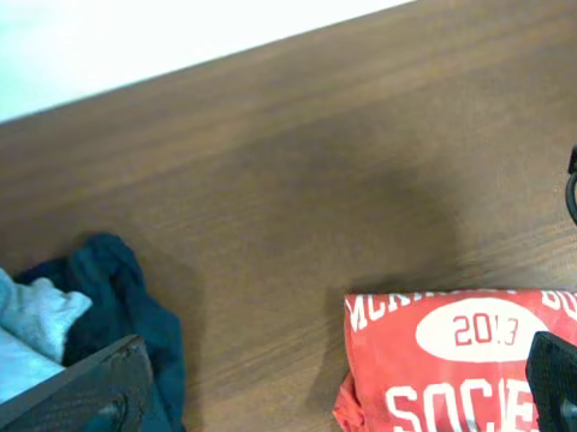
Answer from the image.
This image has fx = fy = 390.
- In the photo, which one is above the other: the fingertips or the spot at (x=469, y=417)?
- The fingertips
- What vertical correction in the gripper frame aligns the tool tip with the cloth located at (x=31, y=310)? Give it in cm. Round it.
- Down 16 centimetres
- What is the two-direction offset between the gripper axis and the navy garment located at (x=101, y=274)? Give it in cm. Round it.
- Left 25 centimetres, down 16 centimetres
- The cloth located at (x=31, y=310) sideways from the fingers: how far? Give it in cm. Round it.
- Left 28 centimetres
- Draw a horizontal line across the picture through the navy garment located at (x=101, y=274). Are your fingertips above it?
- No
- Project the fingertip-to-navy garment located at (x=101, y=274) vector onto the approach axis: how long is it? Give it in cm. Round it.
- 26 centimetres
